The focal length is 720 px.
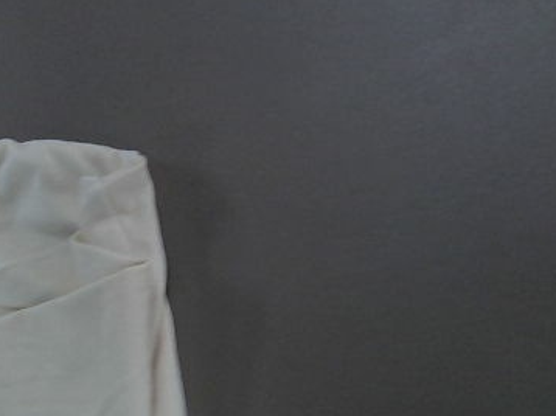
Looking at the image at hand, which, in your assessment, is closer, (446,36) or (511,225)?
(511,225)

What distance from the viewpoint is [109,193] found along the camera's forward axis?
11.80 inches

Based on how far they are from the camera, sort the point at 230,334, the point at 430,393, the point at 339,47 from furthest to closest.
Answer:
the point at 339,47 → the point at 230,334 → the point at 430,393

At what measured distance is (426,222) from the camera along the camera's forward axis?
0.967ft

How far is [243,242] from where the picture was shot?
30.8 centimetres

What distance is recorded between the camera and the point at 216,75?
12.96 inches

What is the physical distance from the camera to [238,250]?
30.8cm

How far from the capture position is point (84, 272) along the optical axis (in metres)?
0.307

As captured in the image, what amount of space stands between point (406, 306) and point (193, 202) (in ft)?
0.336

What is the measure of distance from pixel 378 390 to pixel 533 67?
5.68 inches

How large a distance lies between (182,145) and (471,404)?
6.47 inches

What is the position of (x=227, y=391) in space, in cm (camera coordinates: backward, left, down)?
(-29.4, 2.1, 7.7)

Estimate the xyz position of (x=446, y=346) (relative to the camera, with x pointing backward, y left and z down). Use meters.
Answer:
(-0.281, -0.066, 0.055)

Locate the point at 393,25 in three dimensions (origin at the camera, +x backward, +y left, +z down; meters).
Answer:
(-0.317, -0.049, -0.077)

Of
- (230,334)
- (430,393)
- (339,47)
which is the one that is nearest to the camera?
(430,393)

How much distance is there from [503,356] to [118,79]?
0.209 m

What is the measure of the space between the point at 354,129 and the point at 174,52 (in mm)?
93

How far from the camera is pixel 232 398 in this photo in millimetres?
293

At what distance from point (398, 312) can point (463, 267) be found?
31 millimetres

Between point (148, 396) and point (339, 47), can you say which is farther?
point (339, 47)

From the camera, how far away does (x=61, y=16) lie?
0.354m

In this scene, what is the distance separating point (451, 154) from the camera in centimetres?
29.9

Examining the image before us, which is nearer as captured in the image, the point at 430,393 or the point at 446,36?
the point at 430,393
